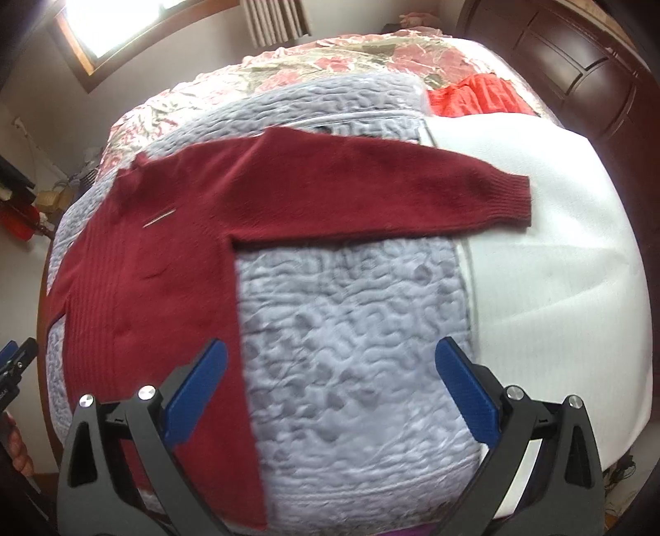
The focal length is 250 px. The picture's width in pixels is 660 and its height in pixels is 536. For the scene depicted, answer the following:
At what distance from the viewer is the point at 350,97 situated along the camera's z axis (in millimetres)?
300

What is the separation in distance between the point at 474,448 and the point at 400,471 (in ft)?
0.329

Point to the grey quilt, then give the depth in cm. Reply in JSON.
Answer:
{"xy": [351, 330], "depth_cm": 26.4}

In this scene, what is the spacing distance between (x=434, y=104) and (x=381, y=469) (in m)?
0.797

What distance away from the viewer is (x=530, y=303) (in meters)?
0.230

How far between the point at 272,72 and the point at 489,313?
3.606 feet

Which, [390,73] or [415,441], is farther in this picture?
[390,73]

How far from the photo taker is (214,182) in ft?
1.012

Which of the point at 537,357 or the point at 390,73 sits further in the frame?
the point at 390,73

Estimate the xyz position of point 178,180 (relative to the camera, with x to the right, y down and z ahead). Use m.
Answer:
(-0.232, -0.138, 0.319)

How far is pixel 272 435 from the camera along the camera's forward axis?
0.231 m

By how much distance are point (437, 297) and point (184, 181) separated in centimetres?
38.1

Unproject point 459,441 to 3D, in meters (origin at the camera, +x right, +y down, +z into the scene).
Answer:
(0.153, 0.202, 0.221)

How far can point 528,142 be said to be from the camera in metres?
0.262

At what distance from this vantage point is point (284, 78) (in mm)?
748

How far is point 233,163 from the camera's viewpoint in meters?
0.303

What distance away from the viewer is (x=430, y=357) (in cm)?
25.4

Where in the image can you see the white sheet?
[556, 247]
